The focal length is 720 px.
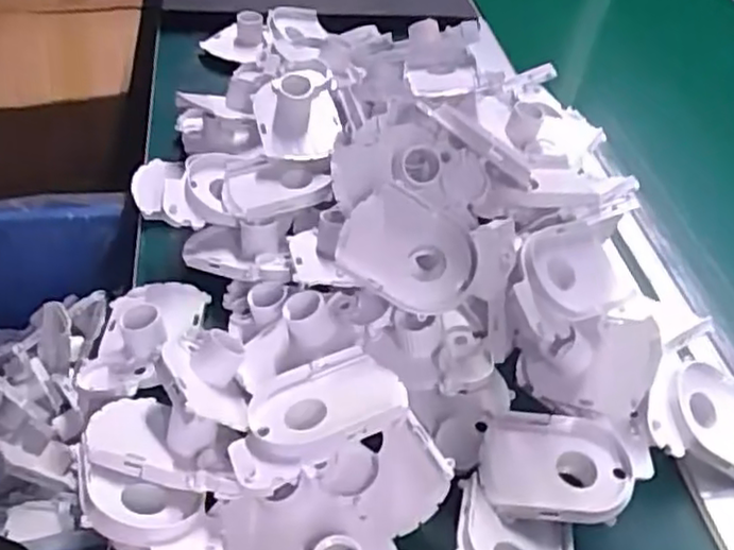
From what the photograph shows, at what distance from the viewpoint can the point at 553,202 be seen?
50.9 cm

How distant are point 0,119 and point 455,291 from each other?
1.156 metres

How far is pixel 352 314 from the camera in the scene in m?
0.464

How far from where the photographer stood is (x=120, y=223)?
2.579ft

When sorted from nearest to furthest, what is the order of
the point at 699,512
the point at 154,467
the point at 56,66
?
the point at 154,467, the point at 699,512, the point at 56,66

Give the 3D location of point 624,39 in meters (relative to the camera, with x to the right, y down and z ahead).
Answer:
(0.521, -0.477, 1.451)

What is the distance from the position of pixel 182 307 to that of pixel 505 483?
24.4 centimetres

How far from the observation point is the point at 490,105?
623 millimetres

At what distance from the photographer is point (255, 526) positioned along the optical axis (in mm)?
387

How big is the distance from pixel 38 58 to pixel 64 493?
868 mm

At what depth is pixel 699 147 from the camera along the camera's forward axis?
1.517 metres

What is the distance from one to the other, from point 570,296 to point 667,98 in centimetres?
120.7

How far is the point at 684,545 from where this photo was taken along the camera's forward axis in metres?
0.425

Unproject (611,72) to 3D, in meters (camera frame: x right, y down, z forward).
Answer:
(0.525, -0.435, 1.537)

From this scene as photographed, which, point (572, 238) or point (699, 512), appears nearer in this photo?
point (699, 512)

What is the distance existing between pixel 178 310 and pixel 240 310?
4.2 cm

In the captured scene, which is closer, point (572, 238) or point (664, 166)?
point (572, 238)

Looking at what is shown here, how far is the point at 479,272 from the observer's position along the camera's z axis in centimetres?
42.8

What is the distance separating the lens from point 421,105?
49.9 cm

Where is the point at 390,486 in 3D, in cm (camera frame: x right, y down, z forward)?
(1.3, 11.9, 40.5)

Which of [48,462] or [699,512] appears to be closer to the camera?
[699,512]

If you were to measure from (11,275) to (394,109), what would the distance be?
1.721 ft

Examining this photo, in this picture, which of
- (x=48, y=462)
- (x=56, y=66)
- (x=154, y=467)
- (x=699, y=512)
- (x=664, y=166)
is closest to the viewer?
(x=154, y=467)
